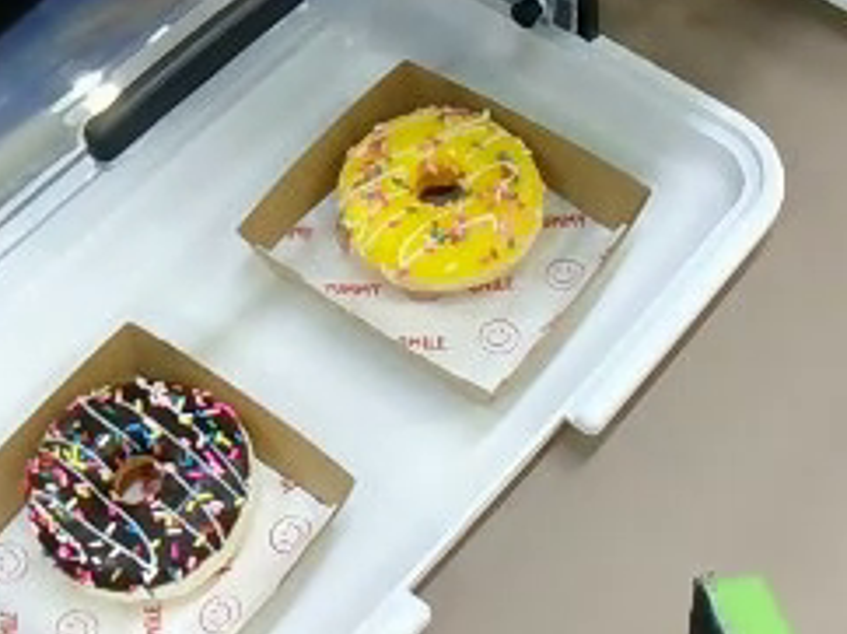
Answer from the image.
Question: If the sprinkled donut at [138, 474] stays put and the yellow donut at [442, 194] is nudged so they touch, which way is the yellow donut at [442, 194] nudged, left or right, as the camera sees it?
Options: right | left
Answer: left

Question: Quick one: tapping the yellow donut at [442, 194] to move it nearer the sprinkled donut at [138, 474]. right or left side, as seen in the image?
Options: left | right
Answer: right

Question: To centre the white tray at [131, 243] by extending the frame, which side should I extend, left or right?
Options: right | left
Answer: left

